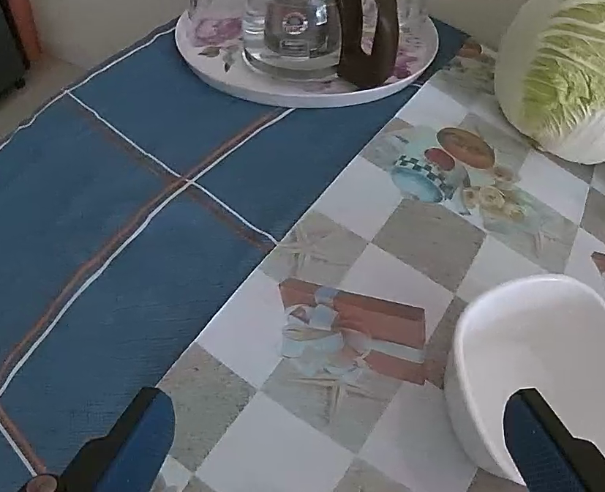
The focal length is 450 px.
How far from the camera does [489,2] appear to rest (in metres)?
0.428

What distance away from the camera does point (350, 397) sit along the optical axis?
248mm

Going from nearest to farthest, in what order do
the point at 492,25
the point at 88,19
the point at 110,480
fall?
1. the point at 110,480
2. the point at 492,25
3. the point at 88,19

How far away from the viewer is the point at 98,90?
39.4 cm

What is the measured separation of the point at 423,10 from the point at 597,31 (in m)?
0.223

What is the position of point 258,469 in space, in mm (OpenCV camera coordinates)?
(-26, 122, 224)

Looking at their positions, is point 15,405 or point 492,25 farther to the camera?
point 492,25

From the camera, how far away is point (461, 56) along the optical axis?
0.440 m

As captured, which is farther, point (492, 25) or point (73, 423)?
point (492, 25)

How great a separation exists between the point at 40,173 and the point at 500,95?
15.75 inches

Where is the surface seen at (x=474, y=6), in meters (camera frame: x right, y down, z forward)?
(0.194, -0.283, 0.444)

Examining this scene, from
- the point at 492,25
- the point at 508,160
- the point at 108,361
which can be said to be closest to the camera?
the point at 108,361

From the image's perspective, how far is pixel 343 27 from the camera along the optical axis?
0.346 meters

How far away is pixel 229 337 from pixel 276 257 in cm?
6.3

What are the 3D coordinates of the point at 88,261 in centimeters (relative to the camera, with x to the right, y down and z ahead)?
(-15.1, 0.9, 29.2)

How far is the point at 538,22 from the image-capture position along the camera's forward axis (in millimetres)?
278

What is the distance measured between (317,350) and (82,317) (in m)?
0.156

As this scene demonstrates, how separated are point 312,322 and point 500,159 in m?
0.220

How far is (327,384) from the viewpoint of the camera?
0.826 feet

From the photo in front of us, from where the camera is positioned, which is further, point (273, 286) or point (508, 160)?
point (508, 160)

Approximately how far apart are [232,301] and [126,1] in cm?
83.2

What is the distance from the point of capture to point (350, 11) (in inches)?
13.00

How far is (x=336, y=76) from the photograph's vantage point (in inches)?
15.18
